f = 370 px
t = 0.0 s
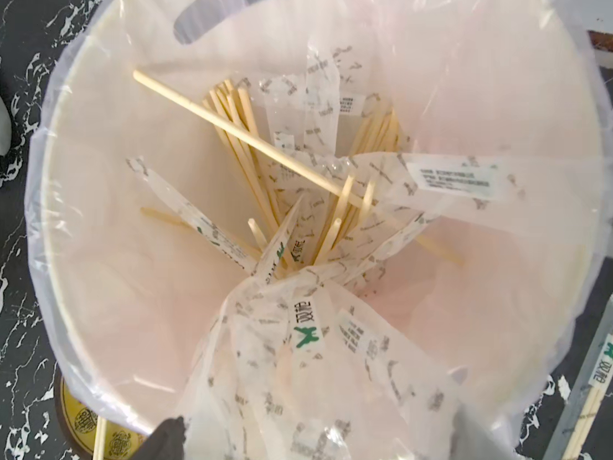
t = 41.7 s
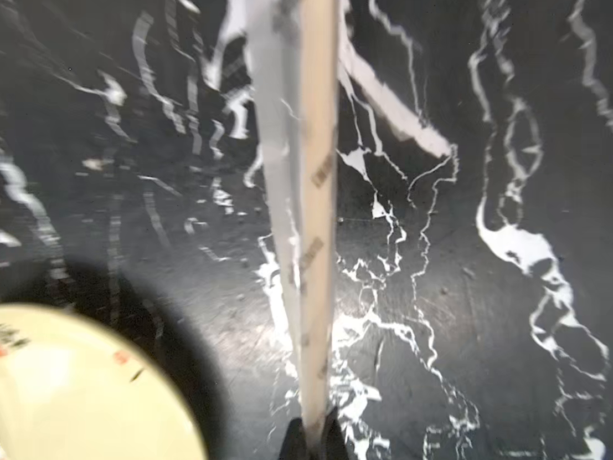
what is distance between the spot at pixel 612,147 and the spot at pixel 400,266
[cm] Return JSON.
{"value_cm": 8.7}

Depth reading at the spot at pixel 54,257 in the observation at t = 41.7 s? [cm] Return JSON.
{"value_cm": 17.6}

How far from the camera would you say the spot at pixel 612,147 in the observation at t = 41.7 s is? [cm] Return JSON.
{"value_cm": 13.0}

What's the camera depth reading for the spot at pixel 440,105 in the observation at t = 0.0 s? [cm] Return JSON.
{"value_cm": 17.3}

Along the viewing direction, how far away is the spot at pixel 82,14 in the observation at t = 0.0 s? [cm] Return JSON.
{"value_cm": 45.9}

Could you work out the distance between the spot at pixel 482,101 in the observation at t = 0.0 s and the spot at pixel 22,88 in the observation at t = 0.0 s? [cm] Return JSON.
{"value_cm": 53.4}

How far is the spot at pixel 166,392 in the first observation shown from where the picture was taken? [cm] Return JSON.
{"value_cm": 13.9}

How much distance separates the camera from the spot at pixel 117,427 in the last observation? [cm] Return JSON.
{"value_cm": 19.4}

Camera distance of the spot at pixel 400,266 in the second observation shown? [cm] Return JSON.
{"value_cm": 15.4}

